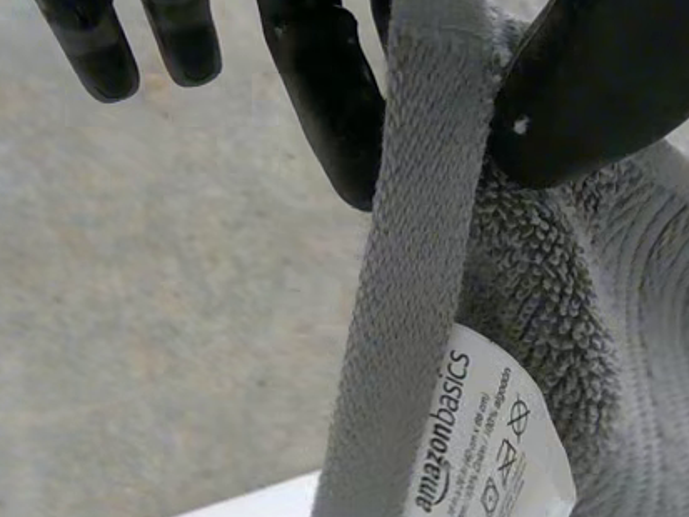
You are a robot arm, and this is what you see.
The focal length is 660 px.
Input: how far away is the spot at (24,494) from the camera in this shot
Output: 0.585 m.
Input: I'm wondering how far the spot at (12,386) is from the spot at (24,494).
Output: 0.095 m.
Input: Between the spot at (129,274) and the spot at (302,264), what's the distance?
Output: 0.164 m.
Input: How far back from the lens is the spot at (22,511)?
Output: 0.584 m.
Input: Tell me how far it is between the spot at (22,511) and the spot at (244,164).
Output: 0.370 m.
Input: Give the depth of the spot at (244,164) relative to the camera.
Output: 0.655 m.
